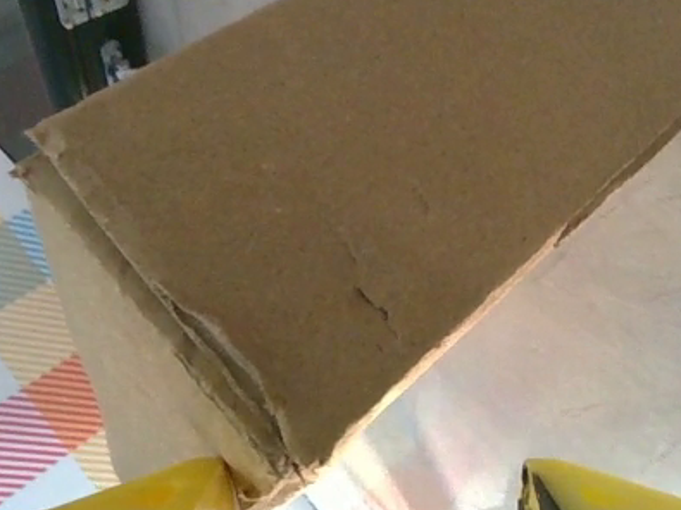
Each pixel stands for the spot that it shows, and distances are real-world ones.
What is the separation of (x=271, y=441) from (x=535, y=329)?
0.23 m

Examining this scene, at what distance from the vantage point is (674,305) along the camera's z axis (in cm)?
22.8

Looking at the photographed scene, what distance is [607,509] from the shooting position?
0.07 metres

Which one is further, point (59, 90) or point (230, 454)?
point (59, 90)

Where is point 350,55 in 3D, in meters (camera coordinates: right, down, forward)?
(0.002, -0.031, 0.104)

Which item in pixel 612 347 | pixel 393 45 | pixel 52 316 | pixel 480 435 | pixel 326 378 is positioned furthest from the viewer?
pixel 52 316

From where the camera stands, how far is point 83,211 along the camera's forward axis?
0.09m

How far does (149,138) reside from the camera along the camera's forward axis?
92 mm

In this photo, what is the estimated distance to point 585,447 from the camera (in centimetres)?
31.4

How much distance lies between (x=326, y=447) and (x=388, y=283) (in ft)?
0.07

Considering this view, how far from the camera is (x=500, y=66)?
0.358ft

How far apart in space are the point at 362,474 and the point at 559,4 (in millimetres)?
512

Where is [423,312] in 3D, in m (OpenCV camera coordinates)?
(0.011, 0.008, 0.090)

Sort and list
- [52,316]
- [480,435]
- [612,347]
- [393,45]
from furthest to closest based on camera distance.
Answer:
[52,316], [480,435], [612,347], [393,45]

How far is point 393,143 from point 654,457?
0.24 m

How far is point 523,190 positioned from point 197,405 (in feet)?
0.18

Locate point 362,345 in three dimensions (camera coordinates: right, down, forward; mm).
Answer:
(3, 12, 87)

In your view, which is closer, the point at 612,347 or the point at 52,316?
the point at 612,347

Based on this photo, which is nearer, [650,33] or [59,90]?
[650,33]

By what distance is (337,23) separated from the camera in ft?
0.35

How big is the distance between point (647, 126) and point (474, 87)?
3.1 centimetres

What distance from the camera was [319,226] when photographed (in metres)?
0.09

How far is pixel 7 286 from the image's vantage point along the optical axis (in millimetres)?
774
